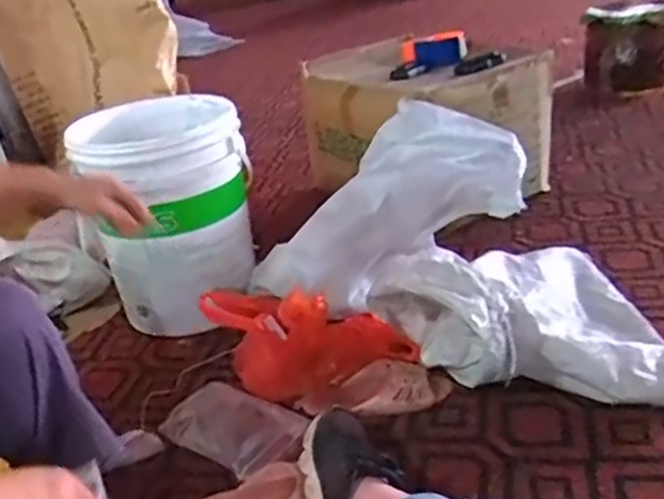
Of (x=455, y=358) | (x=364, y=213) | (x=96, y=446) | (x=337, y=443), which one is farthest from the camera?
(x=364, y=213)

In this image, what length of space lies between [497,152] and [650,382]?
491 mm

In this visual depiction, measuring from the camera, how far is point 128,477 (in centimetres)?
90.7

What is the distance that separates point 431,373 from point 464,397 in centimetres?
8.1

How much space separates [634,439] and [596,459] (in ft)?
0.190

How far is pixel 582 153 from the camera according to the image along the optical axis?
1.628 metres

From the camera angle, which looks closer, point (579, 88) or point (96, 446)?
point (96, 446)

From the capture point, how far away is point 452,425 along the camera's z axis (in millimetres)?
920

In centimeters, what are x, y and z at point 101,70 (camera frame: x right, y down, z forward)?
(-48.4, -37.7, 142.7)

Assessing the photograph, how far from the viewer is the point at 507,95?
1.355 m

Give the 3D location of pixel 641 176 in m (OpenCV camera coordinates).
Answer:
(0.708, -0.167, 1.552)

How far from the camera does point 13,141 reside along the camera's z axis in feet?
5.392

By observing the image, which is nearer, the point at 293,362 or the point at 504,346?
the point at 504,346

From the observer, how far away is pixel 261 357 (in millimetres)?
1017

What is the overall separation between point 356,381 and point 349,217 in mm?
277

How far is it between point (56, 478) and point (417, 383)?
21.92 inches

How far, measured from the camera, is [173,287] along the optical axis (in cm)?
117.8

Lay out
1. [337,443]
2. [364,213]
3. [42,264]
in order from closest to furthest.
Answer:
[337,443] → [364,213] → [42,264]

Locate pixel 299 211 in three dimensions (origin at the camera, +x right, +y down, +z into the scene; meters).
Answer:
(-0.080, -0.093, 1.650)

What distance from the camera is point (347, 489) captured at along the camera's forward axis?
0.720 metres

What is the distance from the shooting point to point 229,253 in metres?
1.213

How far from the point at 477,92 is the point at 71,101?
2.845 feet

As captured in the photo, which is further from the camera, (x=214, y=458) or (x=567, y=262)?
(x=567, y=262)
